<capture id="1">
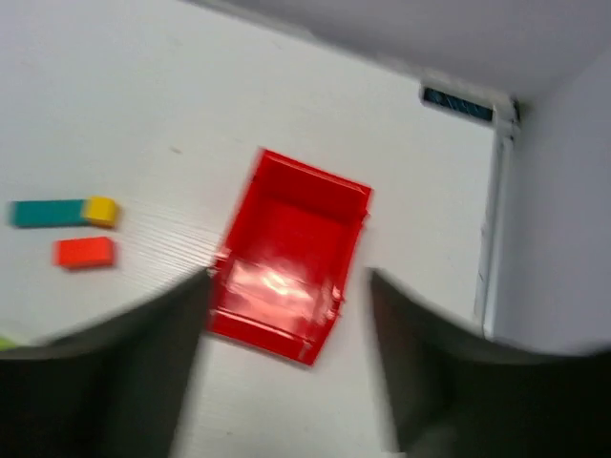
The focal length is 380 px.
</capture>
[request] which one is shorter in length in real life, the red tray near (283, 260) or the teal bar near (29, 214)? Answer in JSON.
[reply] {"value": "teal bar"}
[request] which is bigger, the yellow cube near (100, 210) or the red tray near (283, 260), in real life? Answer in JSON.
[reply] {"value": "red tray"}
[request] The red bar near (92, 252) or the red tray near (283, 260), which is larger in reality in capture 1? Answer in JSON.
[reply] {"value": "red tray"}
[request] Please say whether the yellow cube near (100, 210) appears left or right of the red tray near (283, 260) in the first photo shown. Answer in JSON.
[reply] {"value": "left"}
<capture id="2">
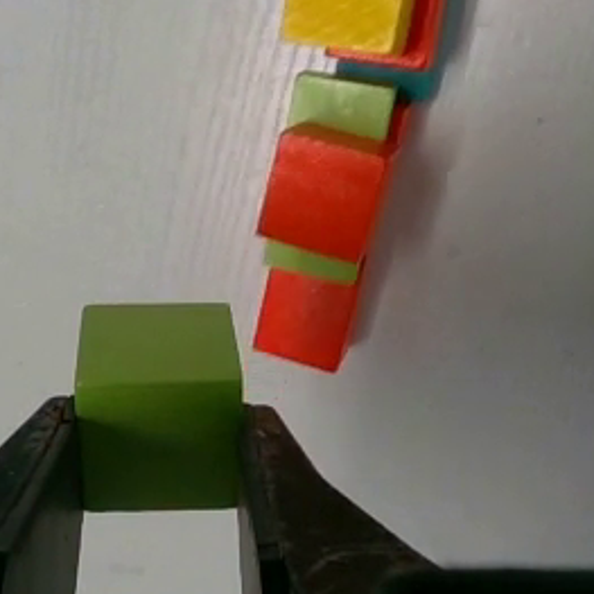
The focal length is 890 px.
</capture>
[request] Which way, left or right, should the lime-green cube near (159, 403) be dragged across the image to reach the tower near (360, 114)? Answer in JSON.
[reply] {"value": "right"}
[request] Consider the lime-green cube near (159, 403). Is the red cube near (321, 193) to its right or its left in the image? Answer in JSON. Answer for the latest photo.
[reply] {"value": "right"}
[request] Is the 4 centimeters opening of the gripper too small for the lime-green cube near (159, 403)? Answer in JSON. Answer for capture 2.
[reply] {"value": false}
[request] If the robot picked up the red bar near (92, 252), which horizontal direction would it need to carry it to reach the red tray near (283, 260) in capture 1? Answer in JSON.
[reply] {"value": "right"}
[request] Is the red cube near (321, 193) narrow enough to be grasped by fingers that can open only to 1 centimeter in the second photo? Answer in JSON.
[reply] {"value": false}
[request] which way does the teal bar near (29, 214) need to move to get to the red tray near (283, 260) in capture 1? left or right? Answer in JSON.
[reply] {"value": "right"}
